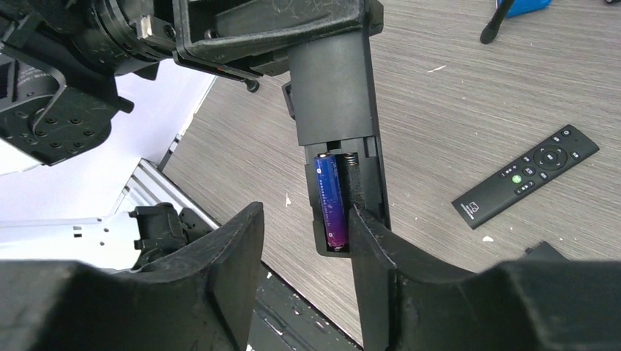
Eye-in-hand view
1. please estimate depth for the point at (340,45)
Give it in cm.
13.5 cm
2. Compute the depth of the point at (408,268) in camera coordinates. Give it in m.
0.076 m
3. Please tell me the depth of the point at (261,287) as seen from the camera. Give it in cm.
48.1 cm
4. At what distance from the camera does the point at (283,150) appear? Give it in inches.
21.2 in
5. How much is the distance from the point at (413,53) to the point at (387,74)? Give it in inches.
1.8 in
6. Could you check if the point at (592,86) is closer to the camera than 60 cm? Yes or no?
yes
